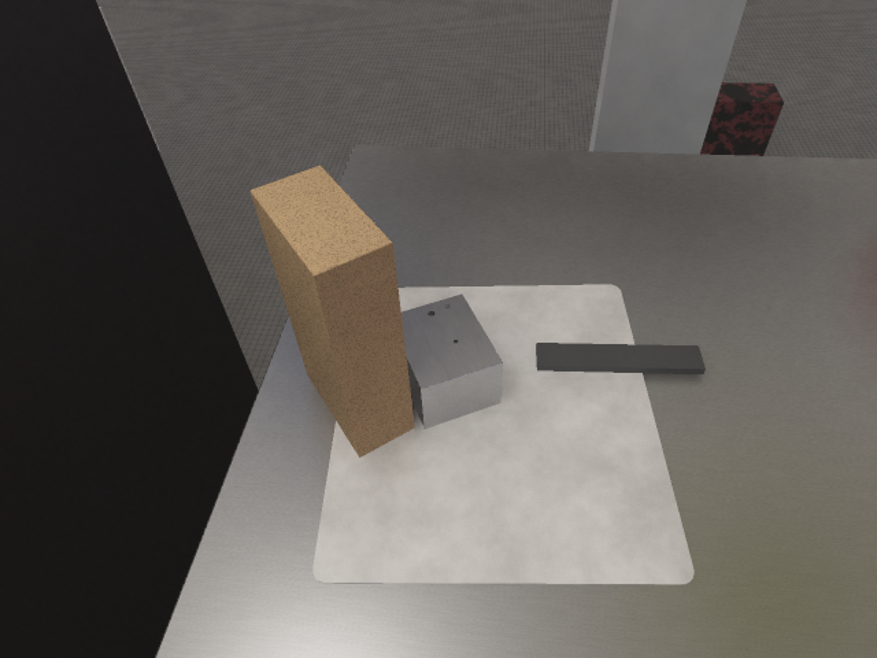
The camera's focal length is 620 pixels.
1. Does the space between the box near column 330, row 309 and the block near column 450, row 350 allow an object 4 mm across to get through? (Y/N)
Y
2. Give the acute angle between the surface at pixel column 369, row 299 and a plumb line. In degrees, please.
0
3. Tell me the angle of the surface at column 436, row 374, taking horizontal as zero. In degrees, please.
1
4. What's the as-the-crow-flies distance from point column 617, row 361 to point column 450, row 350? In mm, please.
174
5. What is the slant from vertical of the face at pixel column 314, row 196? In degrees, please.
90
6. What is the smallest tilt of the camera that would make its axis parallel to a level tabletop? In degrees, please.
47
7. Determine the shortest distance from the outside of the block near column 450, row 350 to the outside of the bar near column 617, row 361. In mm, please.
50
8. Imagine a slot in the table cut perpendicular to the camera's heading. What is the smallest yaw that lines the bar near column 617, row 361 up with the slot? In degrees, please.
3
